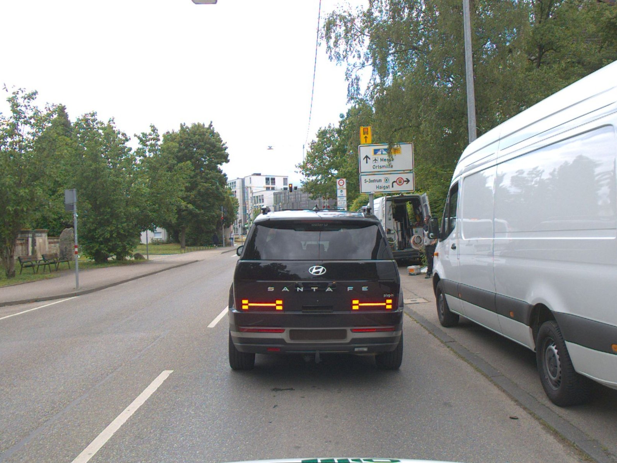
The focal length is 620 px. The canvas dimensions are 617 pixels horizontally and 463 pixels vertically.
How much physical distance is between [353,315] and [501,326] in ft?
6.51

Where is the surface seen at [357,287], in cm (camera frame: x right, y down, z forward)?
(47, 51, 596)

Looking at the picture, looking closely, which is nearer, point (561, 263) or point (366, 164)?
point (561, 263)

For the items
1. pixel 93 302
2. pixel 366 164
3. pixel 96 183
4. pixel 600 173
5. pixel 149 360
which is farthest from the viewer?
pixel 96 183

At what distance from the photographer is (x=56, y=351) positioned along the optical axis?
8.40 metres

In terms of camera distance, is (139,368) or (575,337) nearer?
(575,337)

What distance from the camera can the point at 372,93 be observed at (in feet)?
81.9

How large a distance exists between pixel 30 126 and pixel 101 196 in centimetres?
1074

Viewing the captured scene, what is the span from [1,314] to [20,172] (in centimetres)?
926

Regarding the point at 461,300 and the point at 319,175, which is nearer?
the point at 461,300

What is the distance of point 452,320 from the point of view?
9.39 metres

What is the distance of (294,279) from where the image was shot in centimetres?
592

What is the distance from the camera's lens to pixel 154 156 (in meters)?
36.8

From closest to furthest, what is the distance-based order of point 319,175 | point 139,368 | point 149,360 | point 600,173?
1. point 600,173
2. point 139,368
3. point 149,360
4. point 319,175

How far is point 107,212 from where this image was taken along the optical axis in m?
32.0

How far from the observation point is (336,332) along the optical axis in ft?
19.6

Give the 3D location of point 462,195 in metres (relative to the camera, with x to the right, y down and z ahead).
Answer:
(2.07, -0.46, 8.30)

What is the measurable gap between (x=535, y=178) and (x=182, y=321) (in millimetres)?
6818

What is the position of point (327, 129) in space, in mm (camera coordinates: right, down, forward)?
(1962, -9912, 63067)

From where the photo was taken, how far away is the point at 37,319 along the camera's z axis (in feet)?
41.6

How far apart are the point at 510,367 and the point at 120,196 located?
102 feet

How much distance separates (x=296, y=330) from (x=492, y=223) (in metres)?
2.64

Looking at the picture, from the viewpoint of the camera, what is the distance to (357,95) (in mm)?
23357
